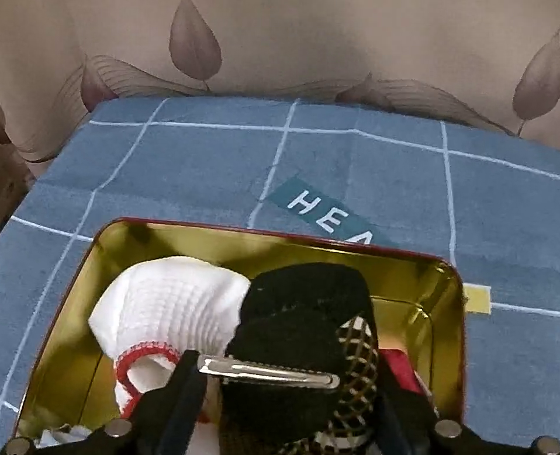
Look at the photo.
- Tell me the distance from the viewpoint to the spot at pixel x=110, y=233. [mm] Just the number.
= 166
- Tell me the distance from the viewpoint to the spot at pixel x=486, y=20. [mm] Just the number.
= 194
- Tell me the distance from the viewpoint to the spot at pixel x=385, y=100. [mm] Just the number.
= 271
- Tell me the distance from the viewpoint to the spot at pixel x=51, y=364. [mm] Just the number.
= 129
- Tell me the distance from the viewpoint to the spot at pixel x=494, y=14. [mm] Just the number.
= 188
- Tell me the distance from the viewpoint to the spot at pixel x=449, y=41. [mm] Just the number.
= 217
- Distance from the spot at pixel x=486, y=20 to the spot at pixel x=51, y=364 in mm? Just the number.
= 333
